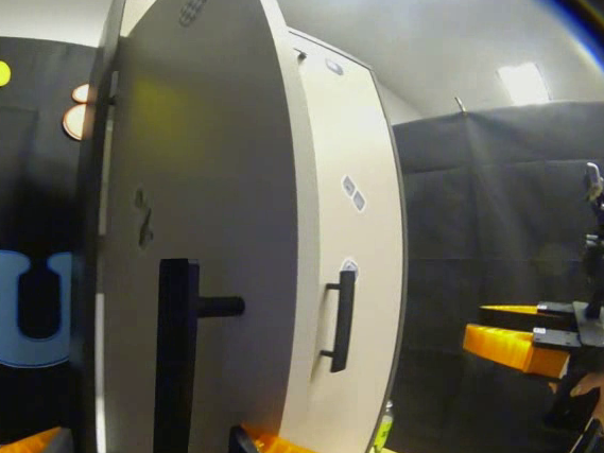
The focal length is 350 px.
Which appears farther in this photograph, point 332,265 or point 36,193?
point 36,193

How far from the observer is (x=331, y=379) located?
484 millimetres

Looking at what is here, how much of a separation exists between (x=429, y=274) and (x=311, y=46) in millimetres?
1100

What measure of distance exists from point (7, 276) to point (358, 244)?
2.313 feet

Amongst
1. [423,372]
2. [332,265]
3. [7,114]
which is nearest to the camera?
[332,265]

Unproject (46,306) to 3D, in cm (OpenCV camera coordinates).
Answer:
(-54.7, 19.3, 56.2)

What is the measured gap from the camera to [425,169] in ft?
4.705

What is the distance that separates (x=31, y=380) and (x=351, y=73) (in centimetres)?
104.1

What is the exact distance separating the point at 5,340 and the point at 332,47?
1026mm

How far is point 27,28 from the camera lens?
0.638 m

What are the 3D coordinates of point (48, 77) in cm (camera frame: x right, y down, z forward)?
(-60.7, -50.1, 65.1)

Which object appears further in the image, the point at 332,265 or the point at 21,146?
the point at 21,146

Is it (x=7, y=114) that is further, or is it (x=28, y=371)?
(x=7, y=114)

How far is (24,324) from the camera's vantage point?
516mm

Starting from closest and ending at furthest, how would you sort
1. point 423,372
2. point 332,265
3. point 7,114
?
point 332,265, point 7,114, point 423,372

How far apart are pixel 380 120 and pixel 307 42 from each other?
0.217m

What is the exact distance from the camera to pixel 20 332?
1.653 feet

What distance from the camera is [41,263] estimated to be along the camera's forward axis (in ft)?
1.882

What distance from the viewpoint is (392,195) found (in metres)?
0.616

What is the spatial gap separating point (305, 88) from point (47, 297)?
0.717 m

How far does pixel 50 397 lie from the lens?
1.699 feet

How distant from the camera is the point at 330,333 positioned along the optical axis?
1.602 feet

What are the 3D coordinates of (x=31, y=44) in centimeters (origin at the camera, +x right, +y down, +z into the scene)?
(-66.8, -66.4, 62.5)
